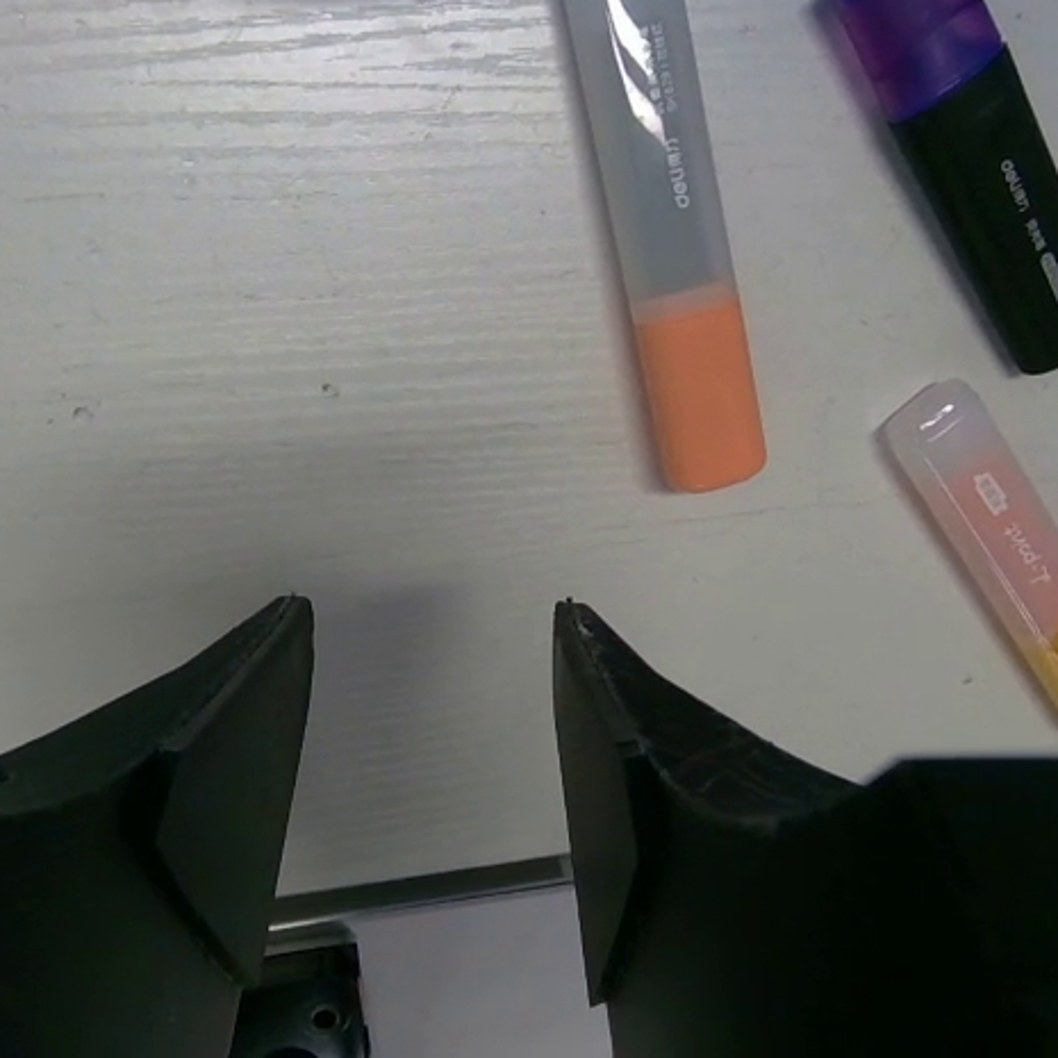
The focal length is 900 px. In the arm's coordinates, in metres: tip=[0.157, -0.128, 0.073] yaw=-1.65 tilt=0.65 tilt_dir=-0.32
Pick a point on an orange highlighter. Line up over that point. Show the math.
Orange highlighter: pixel (626, 17)
Where the gripper would land: (389, 520)
Error right in the picture ≈ 0.048 m
Error up in the picture ≈ 0.107 m
Picture right, in the arm's axes = (cos(yaw), sin(yaw)) = (cos(-1.65), sin(-1.65)) = (-0.079, -0.997)
Picture up, in the arm's axes = (-sin(yaw), cos(yaw)) = (0.997, -0.079)
Move = error right * picture right + error up * picture up = 0.048 * (-0.079, -0.997) + 0.107 * (0.997, -0.079) = (0.103, -0.056) m
Goal = tip + move = (0.157, -0.128) + (0.103, -0.056) = (0.260, -0.184) m
Length of the move = sqrt(0.103^2 + (-0.056)^2) = 0.117 m
Lined up before the move (within 0.02 m)? 0.117 >= 0.02, so no
